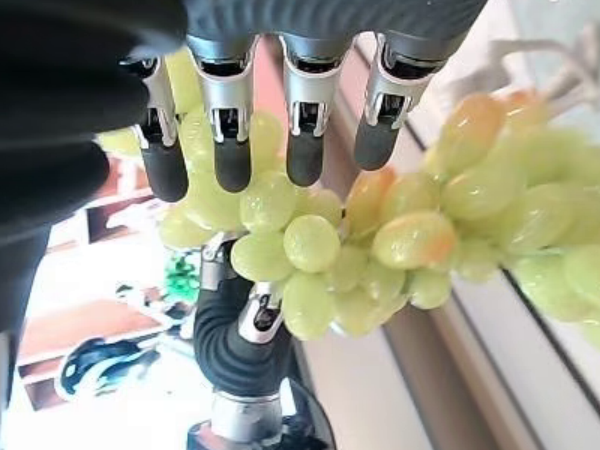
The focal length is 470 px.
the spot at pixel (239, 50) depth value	9.8 cm
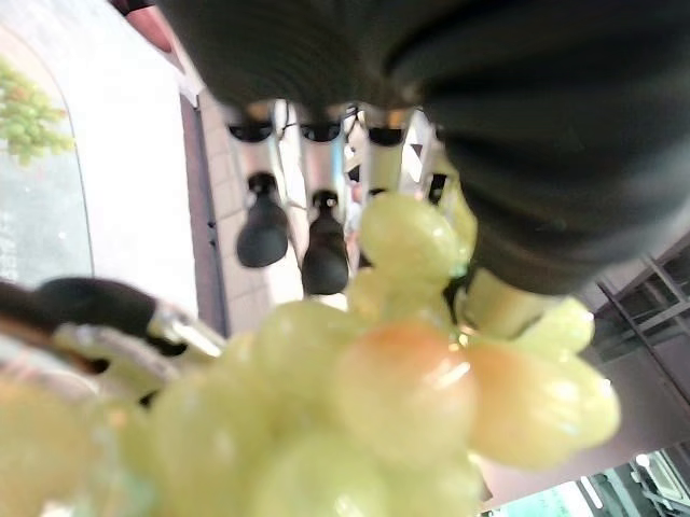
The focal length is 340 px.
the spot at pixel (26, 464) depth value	6.5 cm
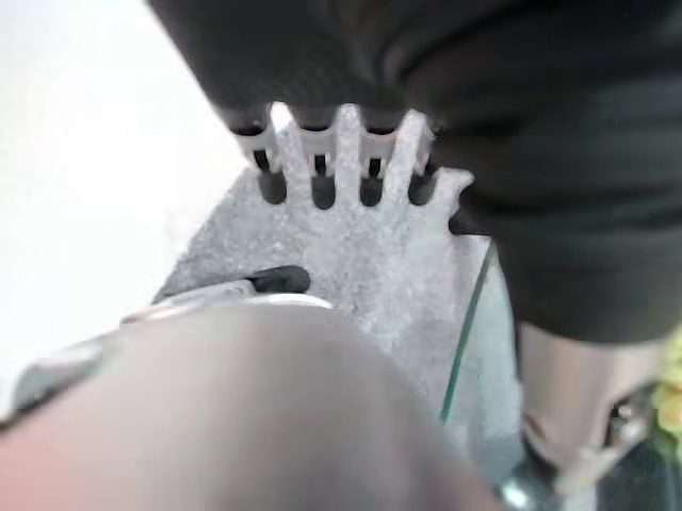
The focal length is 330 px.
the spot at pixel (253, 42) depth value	6.5 cm
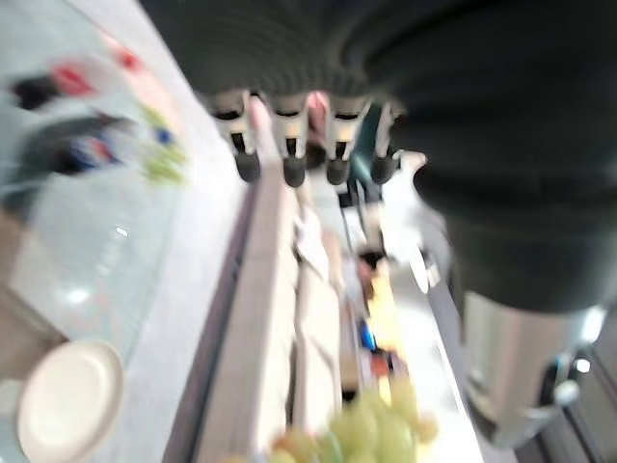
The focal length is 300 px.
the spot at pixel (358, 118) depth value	11.8 cm
